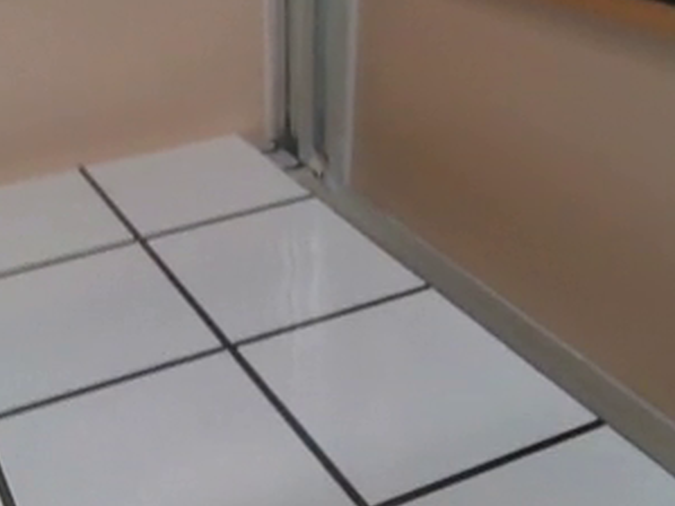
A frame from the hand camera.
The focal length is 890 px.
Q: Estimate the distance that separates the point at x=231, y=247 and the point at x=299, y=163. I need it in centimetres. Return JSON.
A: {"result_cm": 14.1}
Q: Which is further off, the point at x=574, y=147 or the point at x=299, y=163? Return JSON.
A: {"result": "point at x=299, y=163"}
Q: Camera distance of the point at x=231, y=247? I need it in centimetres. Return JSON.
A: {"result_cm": 41.7}
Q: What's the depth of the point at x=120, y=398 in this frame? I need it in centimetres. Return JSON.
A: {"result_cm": 31.6}
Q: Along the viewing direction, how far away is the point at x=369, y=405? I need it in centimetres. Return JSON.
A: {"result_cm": 31.8}
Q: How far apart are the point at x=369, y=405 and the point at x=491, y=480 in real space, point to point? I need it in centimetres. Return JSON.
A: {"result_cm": 5.1}
